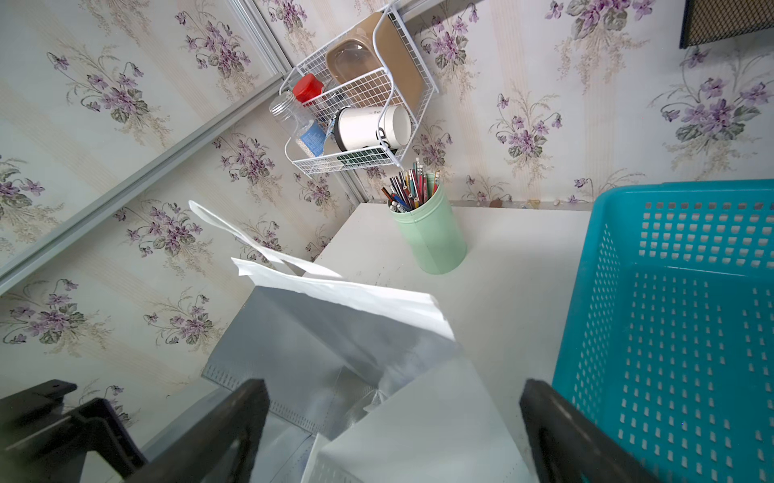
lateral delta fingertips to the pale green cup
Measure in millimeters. 63 mm right
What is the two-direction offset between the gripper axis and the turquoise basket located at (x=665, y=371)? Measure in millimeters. 299 mm right, 164 mm down
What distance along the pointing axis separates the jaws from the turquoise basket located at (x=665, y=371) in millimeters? 144 mm
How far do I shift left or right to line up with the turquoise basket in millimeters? 299 mm right
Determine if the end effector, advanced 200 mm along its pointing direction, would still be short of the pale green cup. yes
